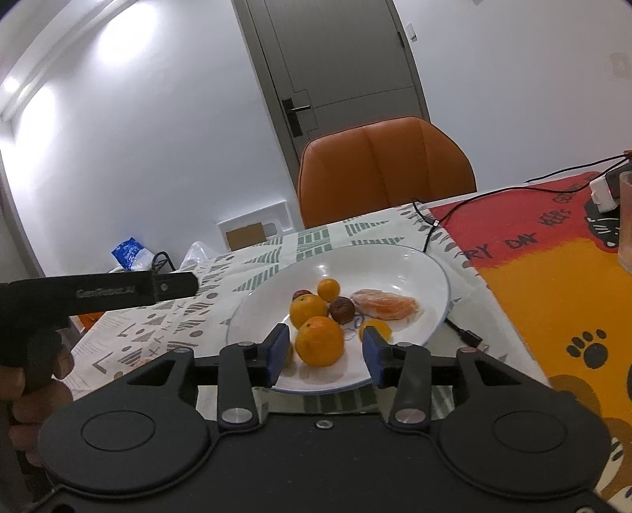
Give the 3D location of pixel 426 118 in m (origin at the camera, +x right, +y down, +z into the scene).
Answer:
(0.600, -0.838, 1.518)

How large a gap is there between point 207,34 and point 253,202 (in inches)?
44.62

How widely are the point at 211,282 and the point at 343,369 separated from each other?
31.4cm

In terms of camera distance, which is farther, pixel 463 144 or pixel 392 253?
pixel 463 144

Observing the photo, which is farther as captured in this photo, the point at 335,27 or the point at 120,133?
the point at 120,133

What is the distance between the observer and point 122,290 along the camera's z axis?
125 millimetres

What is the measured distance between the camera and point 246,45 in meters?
1.324

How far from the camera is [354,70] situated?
1.409 metres

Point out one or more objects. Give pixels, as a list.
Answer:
- black cable (474, 197)

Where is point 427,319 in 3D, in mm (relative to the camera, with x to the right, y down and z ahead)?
(83, 47, 227)

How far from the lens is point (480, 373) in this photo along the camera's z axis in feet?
0.250

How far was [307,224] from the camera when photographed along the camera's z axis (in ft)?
2.318

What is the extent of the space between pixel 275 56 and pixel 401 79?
2.398 feet

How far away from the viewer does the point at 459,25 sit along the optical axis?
78.0 centimetres

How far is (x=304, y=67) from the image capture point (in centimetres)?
139.9

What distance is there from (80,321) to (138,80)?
2.178 m

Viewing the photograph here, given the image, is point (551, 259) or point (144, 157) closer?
point (551, 259)

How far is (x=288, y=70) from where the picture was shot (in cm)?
140.5
